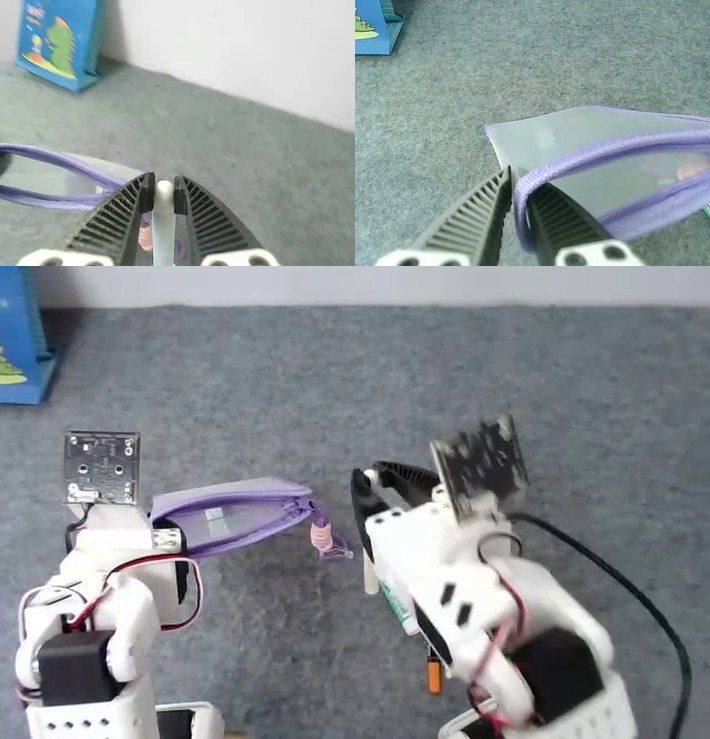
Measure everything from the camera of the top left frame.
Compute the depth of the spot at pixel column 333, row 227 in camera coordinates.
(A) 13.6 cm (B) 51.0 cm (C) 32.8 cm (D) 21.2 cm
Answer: C
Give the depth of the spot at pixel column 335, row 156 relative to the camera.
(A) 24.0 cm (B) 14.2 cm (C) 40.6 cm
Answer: C
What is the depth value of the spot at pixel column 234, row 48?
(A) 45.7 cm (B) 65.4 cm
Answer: A
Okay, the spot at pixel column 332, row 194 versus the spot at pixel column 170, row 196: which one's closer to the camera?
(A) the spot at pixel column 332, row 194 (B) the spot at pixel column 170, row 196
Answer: B
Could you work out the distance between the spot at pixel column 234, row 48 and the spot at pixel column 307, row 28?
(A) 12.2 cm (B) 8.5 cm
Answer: A
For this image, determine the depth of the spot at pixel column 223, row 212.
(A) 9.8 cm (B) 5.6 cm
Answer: A
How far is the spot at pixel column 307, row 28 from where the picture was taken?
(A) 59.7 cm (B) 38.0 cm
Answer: B
